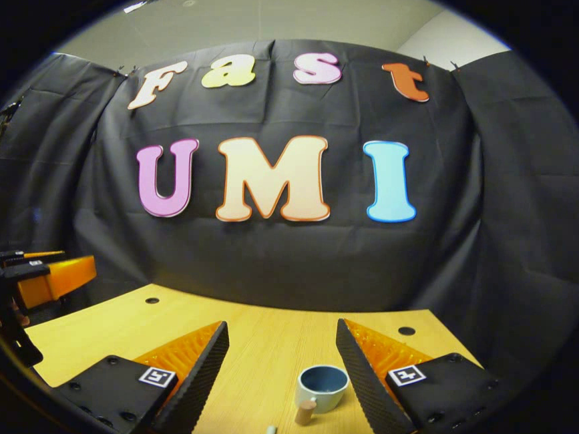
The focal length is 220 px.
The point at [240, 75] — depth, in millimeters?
692 millimeters.
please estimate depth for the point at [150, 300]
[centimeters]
60.9 centimeters.
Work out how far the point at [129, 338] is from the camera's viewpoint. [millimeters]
350 millimeters.
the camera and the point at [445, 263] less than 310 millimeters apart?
No.
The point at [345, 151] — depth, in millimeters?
679 millimeters.
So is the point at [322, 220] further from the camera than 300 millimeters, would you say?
Yes.
